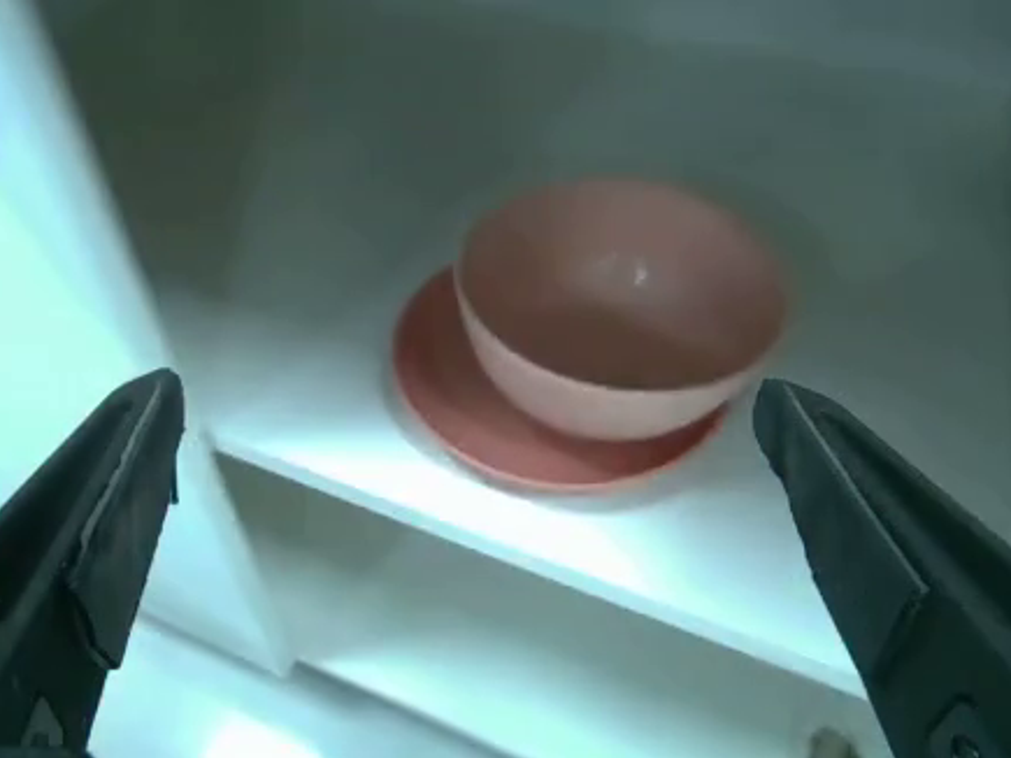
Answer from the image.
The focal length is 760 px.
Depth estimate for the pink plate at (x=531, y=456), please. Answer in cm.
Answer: It's 34.1cm away.
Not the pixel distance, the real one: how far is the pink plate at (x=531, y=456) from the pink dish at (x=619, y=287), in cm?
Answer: The distance is about 10.9cm.
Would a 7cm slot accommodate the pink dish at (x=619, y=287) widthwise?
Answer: Nope.
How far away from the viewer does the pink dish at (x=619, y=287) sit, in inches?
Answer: Close to 15.2in.
